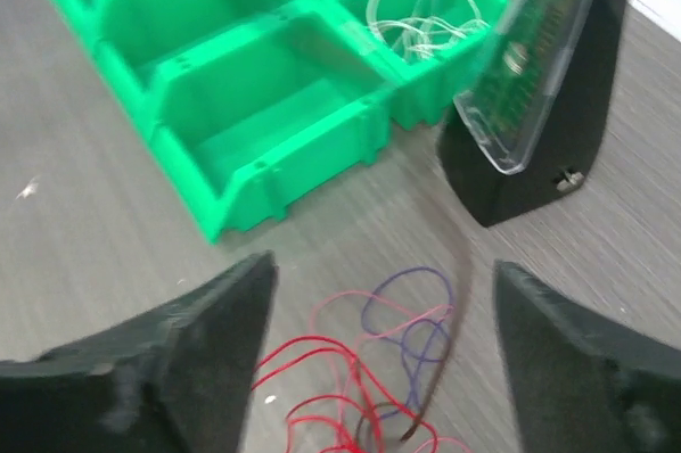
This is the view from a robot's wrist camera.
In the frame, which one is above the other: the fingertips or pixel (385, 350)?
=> the fingertips
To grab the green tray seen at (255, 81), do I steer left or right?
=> left
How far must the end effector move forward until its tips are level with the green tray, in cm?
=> 27.2 cm
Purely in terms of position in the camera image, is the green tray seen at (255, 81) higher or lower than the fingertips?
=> higher
